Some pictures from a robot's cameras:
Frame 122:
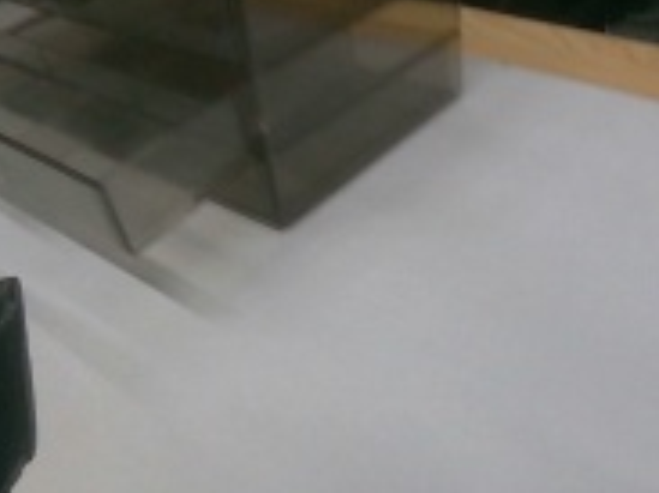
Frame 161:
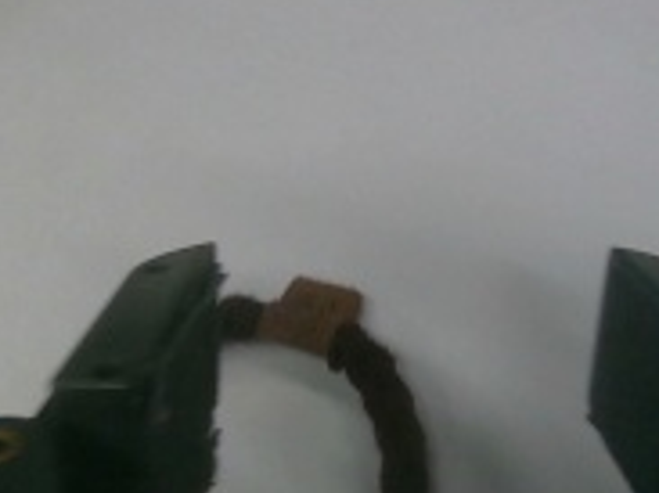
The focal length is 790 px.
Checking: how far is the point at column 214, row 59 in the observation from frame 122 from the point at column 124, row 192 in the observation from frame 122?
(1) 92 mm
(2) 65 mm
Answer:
(2) 65 mm
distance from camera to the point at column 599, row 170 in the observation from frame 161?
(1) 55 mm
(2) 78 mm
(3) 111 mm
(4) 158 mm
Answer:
(4) 158 mm
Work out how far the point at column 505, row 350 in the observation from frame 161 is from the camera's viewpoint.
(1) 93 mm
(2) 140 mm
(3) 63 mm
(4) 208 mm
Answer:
(2) 140 mm
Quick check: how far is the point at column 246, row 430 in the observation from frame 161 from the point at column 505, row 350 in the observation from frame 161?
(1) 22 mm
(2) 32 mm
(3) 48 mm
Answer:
(3) 48 mm
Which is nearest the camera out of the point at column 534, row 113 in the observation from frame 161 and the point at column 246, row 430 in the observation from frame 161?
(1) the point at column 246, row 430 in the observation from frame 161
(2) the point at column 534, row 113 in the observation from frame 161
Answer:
(1) the point at column 246, row 430 in the observation from frame 161
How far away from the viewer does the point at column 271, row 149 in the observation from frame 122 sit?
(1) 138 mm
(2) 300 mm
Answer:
(2) 300 mm
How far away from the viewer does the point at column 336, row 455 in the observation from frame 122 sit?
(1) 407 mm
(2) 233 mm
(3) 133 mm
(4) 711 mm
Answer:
(2) 233 mm
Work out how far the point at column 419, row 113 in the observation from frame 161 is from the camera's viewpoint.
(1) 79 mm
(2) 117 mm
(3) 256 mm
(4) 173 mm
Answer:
(4) 173 mm
